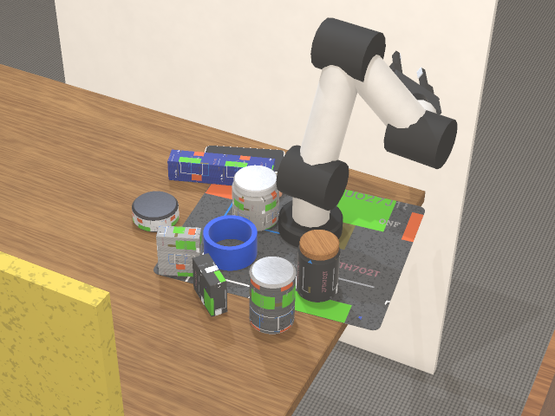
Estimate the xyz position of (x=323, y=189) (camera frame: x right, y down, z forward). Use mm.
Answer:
(79, -32, 1721)

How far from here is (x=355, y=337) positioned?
270.9 cm

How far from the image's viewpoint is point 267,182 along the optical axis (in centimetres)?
180.7

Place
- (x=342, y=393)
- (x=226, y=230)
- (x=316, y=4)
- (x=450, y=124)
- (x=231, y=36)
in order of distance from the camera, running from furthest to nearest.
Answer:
(x=342, y=393), (x=231, y=36), (x=316, y=4), (x=226, y=230), (x=450, y=124)

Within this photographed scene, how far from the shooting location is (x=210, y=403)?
1.532 metres

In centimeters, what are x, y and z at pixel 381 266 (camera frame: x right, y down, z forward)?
(18.3, 10.3, 177.9)

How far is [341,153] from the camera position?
2373 millimetres

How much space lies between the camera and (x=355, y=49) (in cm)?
166.8

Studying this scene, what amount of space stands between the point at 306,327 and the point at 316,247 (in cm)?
13.3

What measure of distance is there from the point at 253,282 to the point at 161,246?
20.5 cm

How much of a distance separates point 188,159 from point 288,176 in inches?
10.67

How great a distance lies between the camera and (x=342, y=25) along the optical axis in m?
1.698

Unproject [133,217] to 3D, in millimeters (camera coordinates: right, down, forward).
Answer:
(-261, 18, 1846)

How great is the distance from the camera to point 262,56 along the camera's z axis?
2.317 metres

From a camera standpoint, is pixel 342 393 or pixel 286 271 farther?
pixel 342 393

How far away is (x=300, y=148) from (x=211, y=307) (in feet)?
1.061

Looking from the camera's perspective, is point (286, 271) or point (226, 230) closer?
point (286, 271)

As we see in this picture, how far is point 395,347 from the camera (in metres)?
2.662

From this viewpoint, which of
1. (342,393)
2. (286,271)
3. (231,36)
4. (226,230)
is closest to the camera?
(286,271)

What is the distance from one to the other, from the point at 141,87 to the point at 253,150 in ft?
2.029

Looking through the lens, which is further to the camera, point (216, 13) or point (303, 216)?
point (216, 13)

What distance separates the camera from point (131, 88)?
2562 millimetres

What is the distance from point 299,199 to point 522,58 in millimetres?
2414
